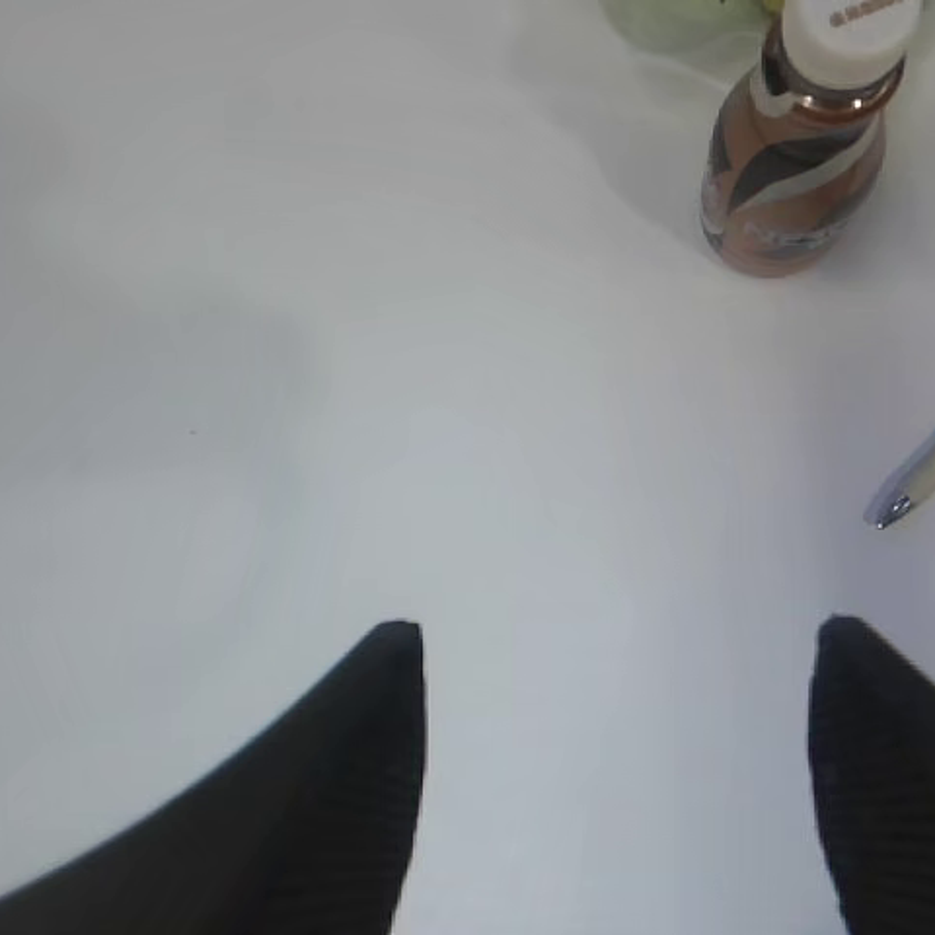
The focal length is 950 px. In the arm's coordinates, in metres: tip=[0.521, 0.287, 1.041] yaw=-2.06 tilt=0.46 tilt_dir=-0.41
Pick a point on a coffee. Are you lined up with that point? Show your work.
Coffee: at (803, 135)
Where the gripper would land: (635, 575)
Gap right in the image ≈ 0.047 m
Gap up in the image ≈ 0.128 m
Image right, in the arm's axes = (cos(yaw), sin(yaw)) = (cos(-2.06), sin(-2.06)) = (-0.470, -0.883)
Image up, in the arm's axes = (-sin(yaw), cos(yaw)) = (0.883, -0.470)
Move = gap right × image right + gap up × image up = 0.047 × (-0.470, -0.883) + 0.128 × (0.883, -0.470) = (0.091, -0.102) m
New position = tip + move = (0.521, 0.287) + (0.091, -0.102) = (0.612, 0.185) m
Length of the move = √(0.091² + (-0.102)²) = 0.137 m
Lined up (within 0.02 m)? 0.137 ≥ 0.02, so no
